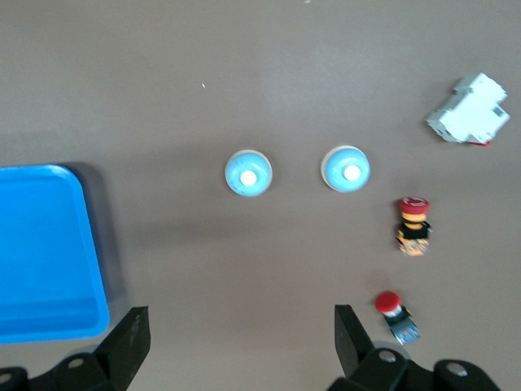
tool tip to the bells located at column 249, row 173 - 25 centimetres
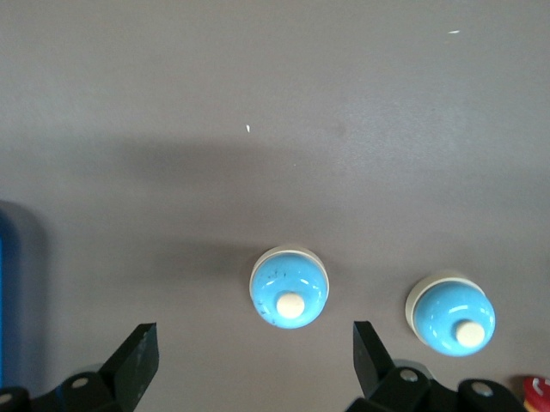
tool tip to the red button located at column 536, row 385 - 27 centimetres
